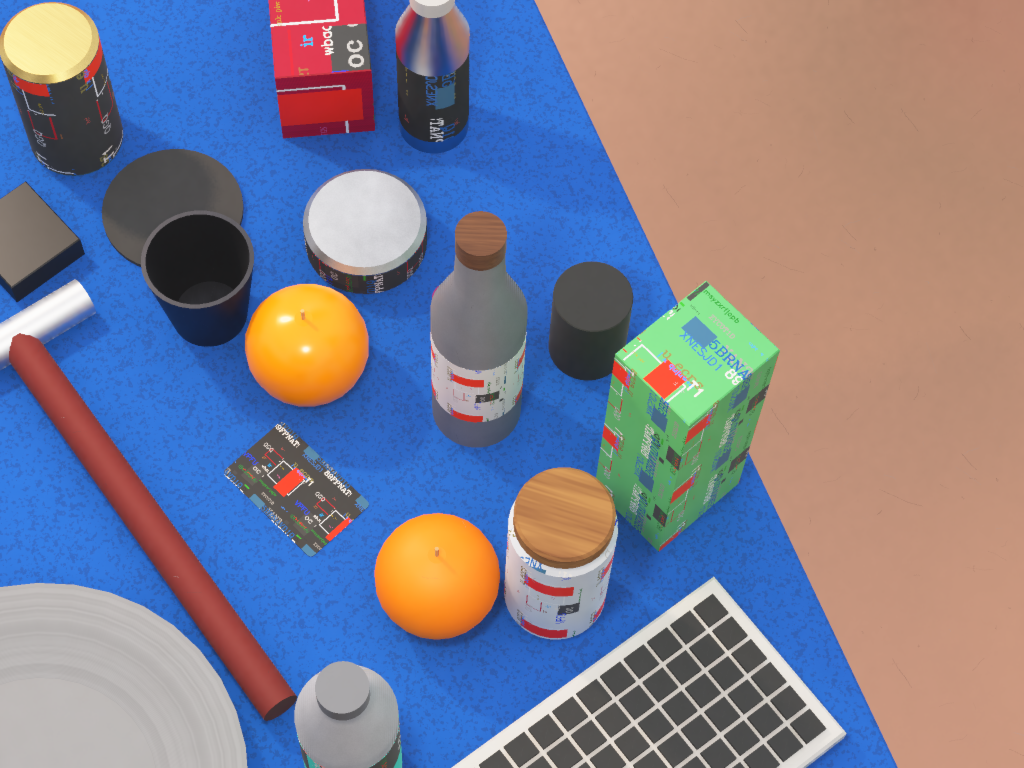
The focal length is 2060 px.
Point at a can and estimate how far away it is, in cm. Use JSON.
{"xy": [62, 87], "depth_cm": 136.4}
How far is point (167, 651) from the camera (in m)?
1.290
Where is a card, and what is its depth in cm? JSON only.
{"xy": [296, 489], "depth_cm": 136.0}
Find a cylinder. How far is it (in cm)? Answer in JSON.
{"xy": [589, 319], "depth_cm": 134.1}
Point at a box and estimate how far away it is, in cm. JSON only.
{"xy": [683, 413], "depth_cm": 117.6}
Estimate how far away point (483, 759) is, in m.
1.269
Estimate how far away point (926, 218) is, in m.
2.354
